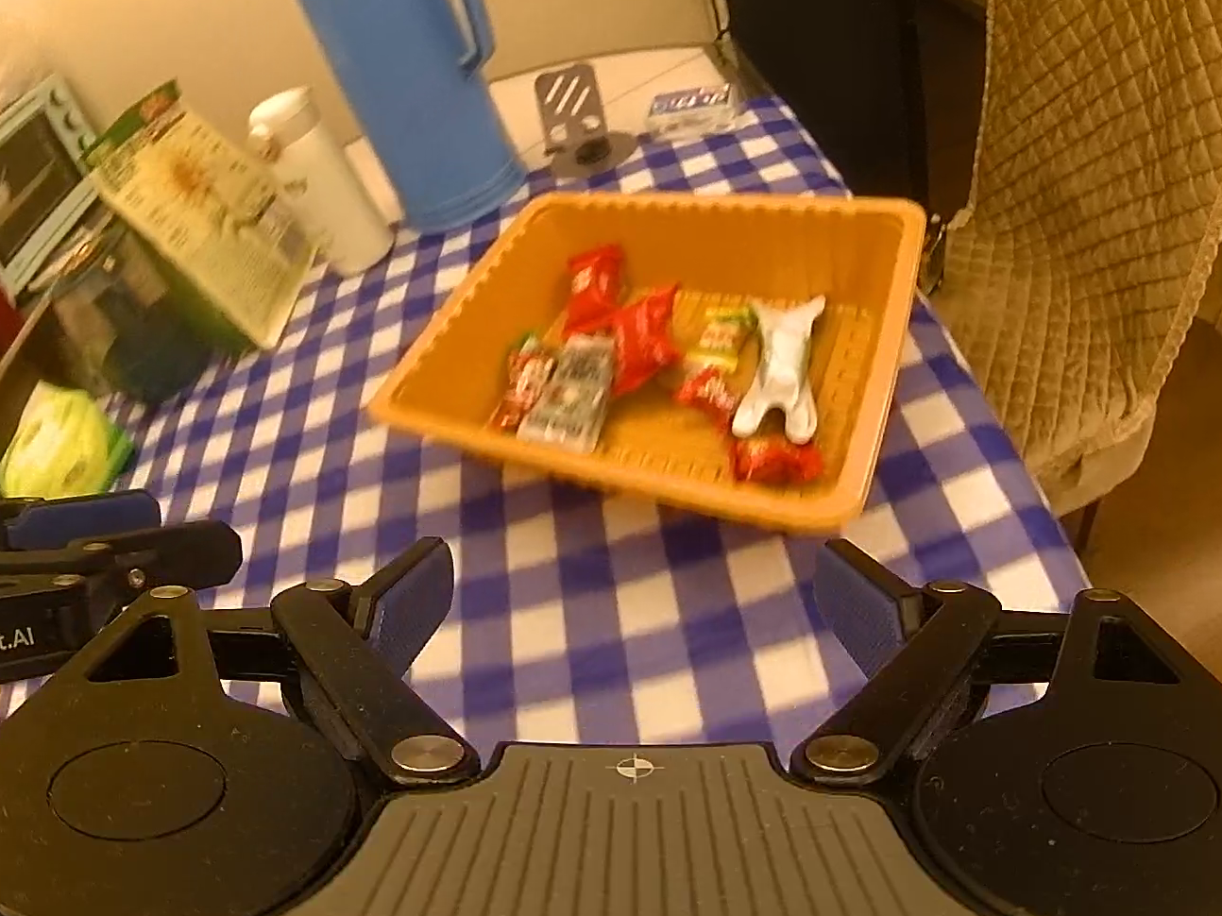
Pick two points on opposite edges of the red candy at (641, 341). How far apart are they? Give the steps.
Real span ~ 3.2 cm
Endpoints: (615, 343), (672, 339)
Span in pixels = sqrt((672 - 615)**2 + (343 - 339)**2) = 57 px
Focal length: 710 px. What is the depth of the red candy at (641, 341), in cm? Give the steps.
Depth = focal length * real span / span in pixels = 710 * 3.2 / 57 = 39.9 cm
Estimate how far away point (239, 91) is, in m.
1.182
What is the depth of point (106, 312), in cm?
52.7
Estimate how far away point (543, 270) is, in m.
0.488
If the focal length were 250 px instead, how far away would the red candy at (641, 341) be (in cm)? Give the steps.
Depth = focal length * real span / span in pixels = 250 * 3.2 / 57 = 14.0 cm
